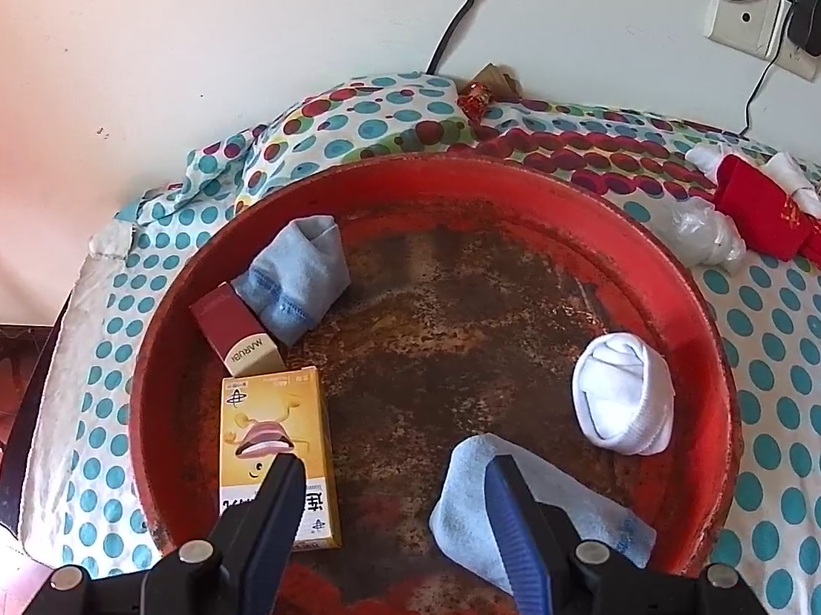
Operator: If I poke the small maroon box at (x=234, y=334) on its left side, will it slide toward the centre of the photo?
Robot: yes
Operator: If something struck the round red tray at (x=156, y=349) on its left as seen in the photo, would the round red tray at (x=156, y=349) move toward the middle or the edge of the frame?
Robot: the middle
